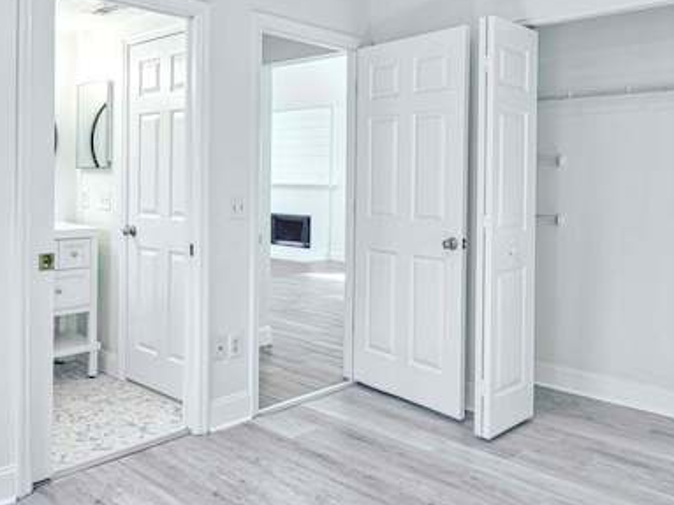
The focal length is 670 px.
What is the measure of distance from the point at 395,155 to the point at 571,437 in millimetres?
1741

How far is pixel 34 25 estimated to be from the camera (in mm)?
2572

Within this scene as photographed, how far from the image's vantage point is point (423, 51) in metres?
3.61

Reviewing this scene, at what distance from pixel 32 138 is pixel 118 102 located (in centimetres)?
161

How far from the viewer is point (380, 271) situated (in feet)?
13.0

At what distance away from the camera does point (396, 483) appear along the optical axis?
288 cm

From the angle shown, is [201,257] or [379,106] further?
[379,106]

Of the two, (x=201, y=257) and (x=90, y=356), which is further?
(x=90, y=356)

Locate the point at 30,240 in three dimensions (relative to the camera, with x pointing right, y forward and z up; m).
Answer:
(-1.22, 2.59, 0.05)

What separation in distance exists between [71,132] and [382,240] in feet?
7.95

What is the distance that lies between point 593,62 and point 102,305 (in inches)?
134

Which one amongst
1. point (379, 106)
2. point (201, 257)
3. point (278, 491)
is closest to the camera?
point (278, 491)

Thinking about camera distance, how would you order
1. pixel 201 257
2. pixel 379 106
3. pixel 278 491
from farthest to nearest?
pixel 379 106
pixel 201 257
pixel 278 491

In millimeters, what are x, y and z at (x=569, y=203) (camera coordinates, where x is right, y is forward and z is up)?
(1401, 4109, 300)

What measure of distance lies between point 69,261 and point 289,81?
21.0 ft

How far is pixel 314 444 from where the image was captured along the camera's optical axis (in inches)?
129

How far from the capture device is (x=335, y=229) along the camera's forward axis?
997cm

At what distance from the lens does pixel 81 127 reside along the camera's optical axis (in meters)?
4.57

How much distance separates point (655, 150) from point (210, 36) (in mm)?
2491

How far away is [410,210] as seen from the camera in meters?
3.76

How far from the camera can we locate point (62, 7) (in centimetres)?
393

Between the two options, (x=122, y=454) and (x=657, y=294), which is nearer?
(x=122, y=454)

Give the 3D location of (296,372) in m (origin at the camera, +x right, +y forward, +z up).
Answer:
(-0.28, 4.48, -0.80)
